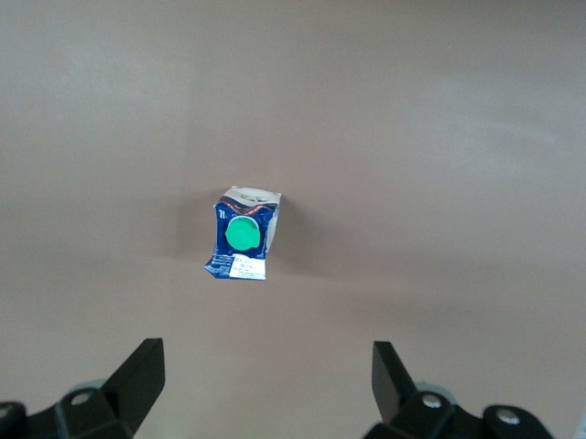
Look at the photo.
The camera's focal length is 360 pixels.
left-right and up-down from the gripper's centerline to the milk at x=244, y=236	3.8 cm to the left, then 2.3 cm up
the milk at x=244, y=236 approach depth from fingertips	18.9 cm
